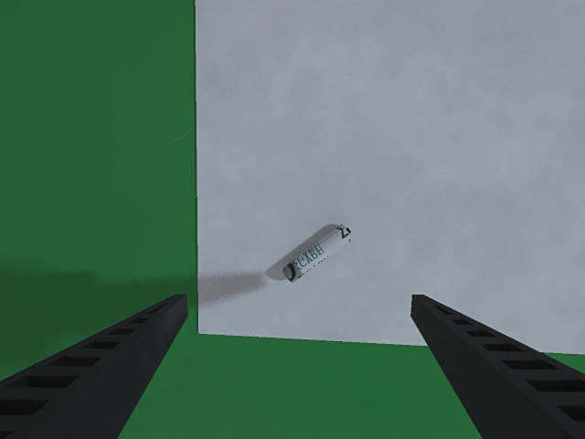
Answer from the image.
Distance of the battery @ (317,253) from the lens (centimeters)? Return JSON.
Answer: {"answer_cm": 17.5}
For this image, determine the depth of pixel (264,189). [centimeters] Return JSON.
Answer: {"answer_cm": 17.9}
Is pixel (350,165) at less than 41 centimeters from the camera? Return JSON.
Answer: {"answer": true}
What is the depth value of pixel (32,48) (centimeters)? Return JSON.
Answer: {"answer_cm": 16.9}
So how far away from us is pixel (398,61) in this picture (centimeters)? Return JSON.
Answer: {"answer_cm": 16.5}
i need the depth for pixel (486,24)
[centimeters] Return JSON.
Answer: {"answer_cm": 16.1}
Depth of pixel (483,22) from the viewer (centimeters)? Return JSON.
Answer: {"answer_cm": 16.1}
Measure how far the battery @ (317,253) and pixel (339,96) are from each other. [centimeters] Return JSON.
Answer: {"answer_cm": 8.7}
